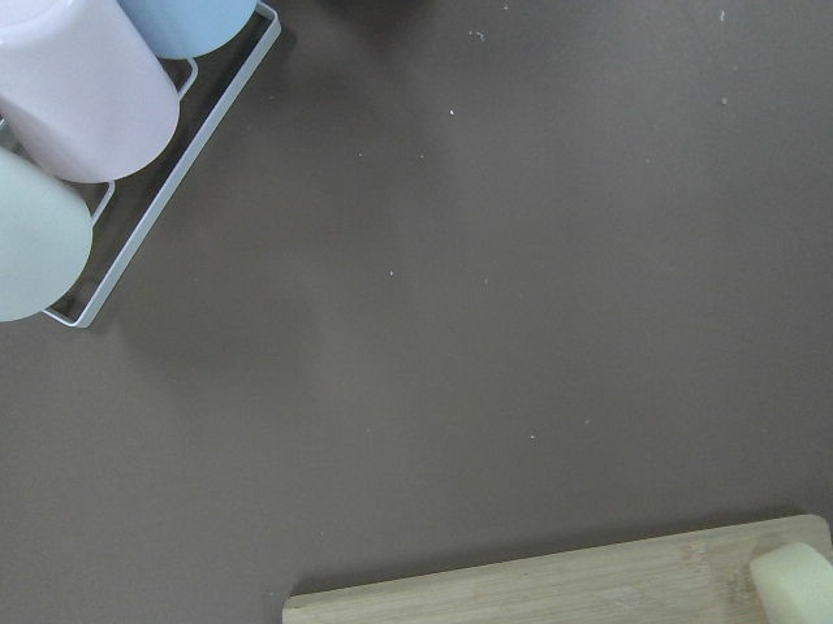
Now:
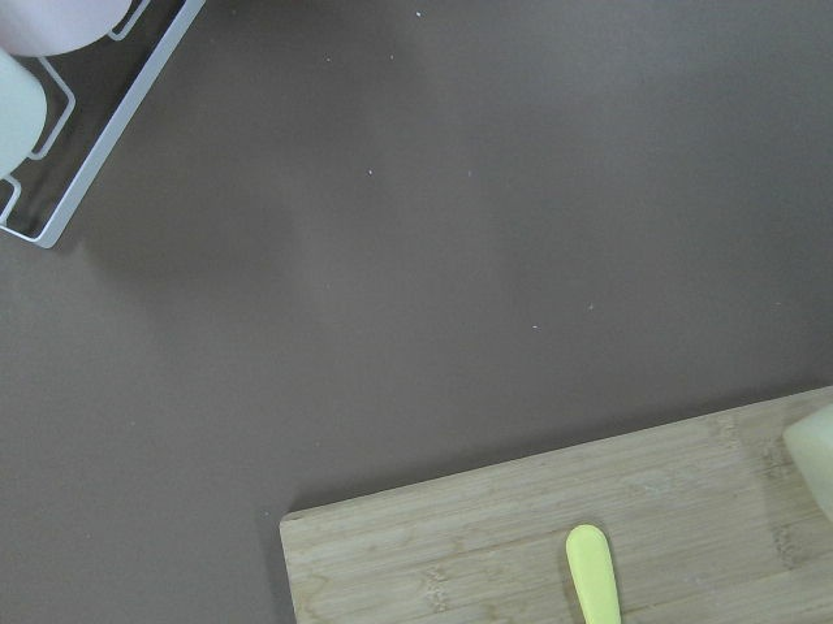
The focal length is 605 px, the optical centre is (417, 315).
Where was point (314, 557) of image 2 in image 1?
out of view
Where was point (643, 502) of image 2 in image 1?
[613, 615]
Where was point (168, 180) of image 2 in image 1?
[199, 268]
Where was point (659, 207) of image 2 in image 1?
[664, 330]
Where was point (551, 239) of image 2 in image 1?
[557, 354]
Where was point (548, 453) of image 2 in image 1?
[532, 562]
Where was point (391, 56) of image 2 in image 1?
[421, 157]
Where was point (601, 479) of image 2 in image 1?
[578, 591]
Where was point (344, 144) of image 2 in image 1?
[368, 245]
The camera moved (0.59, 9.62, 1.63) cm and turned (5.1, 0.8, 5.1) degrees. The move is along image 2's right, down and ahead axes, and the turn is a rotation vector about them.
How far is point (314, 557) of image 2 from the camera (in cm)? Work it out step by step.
Match in image 1: out of view, so can't triangulate
Depth by eye ≈ 31.0 cm
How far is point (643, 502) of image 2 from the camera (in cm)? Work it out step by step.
Match in image 1: (613, 615)
Lens distortion: small
Without the rotation = (613, 615) rotated by (-5.1, -0.8, -5.1) degrees = (642, 664)
Parallax in y = 664 - 502 = 162 px
Pixels from centre = 664 - 315 = 349 px
Depth = (focal length × move down - pixels from centre × move ahead) / parallax = (605 × 9.62 - 349 × 1.63) / 162 = (5820.1 - 568.87) / 162 = 5251.23 / 162 = 32.4 cm
